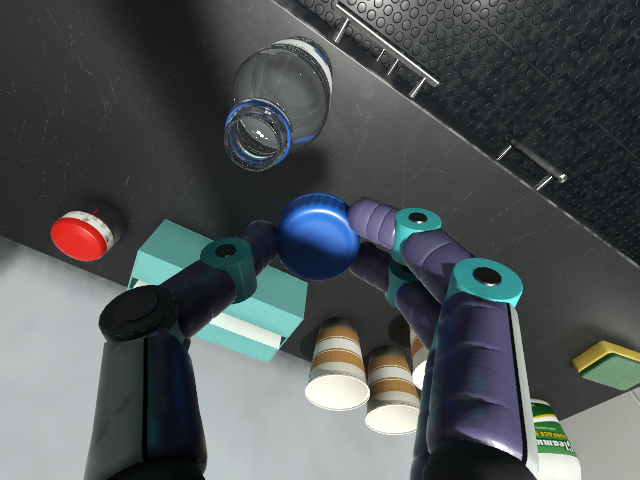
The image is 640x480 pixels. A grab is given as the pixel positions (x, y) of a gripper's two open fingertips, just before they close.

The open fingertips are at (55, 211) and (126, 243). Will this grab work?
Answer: Yes

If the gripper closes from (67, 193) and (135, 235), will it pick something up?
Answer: No

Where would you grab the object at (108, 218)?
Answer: [[60, 205], [119, 251]]

